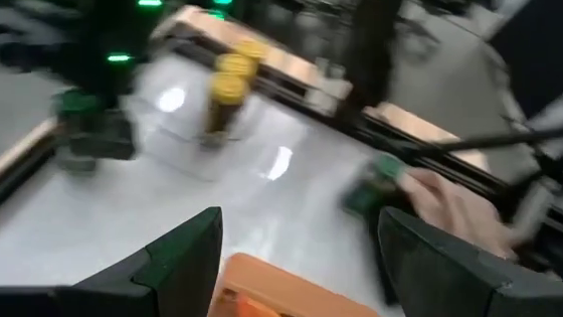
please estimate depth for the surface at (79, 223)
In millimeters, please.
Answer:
360 mm
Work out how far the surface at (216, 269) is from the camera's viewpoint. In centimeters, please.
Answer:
10 cm
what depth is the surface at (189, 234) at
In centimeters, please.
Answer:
8 cm
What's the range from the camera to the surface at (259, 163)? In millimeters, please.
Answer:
511 mm
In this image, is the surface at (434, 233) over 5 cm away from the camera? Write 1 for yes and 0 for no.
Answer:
1
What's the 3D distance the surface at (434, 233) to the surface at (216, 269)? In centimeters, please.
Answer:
6 cm
